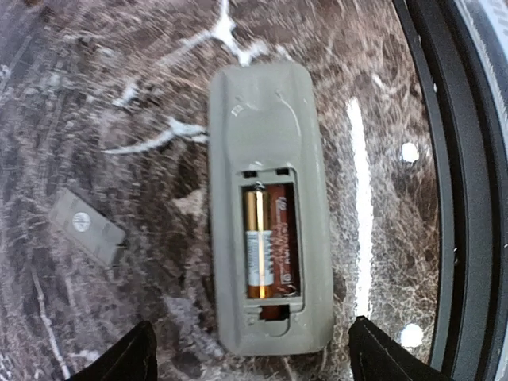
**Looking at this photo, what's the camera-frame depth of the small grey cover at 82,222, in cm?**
13.5 centimeters

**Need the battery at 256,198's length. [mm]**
43 millimeters

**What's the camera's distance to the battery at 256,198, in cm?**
10.6 centimeters

